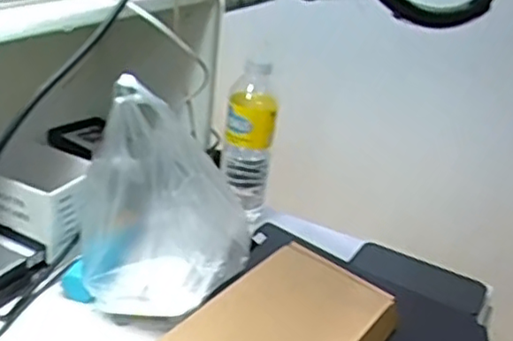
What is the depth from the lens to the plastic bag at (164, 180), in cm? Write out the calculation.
Opposite edges: (131, 74), (131, 315)
True size across the view ≈ 23.3 cm
Size in pixels = 315 - 74 = 241 px
Focal length ≈ 650 px
Distance from the camera = focal length * true size / size in pixels = 650 * 23.3 / 241 = 62.8 cm
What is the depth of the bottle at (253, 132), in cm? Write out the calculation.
Opposite edges: (271, 63), (248, 220)
True size across the view ≈ 20.6 cm
Size in pixels = sqrt((271 - 248)^2 + (220 - 63)^2) = 159 px
Distance from the camera = focal length * true size / size in pixels = 650 * 20.6 / 159 = 84.2 cm
